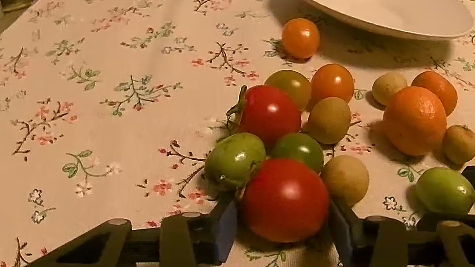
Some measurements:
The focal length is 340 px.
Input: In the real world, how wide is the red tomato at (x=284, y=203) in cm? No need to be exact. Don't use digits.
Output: four centimetres
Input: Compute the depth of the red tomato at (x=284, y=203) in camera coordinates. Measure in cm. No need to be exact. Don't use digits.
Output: thirteen centimetres
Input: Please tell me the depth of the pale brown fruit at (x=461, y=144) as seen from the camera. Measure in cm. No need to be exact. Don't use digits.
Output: nineteen centimetres
